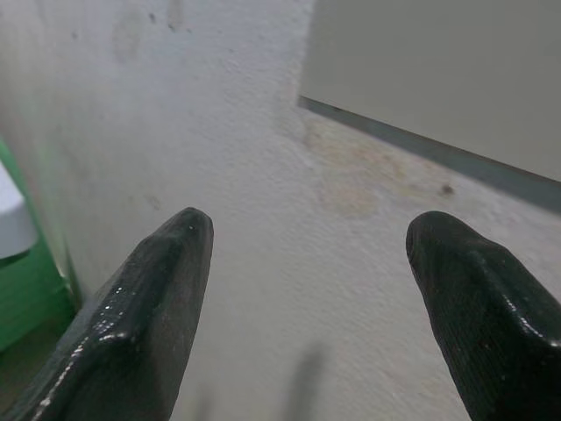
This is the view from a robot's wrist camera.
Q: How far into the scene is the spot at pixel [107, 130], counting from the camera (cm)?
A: Around 44.0cm.
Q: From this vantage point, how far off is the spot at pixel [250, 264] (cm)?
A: Around 26.4cm.
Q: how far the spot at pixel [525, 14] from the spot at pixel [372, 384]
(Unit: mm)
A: Around 180mm.
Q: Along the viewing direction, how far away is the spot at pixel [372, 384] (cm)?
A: Around 19.5cm.
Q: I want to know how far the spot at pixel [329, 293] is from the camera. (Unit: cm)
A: Around 20.6cm.
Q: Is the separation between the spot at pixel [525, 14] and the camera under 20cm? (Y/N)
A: Y.
